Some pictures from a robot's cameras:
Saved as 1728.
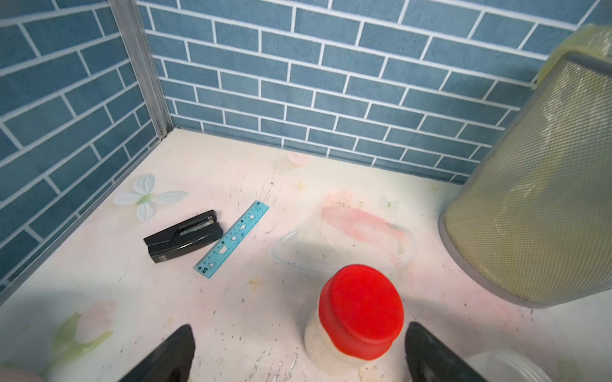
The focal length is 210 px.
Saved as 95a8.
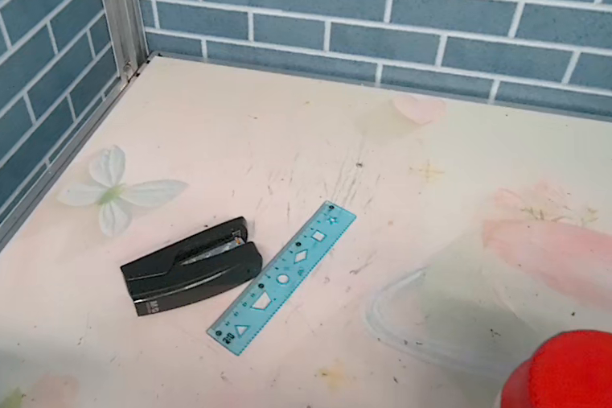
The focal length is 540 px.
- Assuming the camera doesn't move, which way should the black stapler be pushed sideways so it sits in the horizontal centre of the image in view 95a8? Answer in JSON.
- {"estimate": "right"}
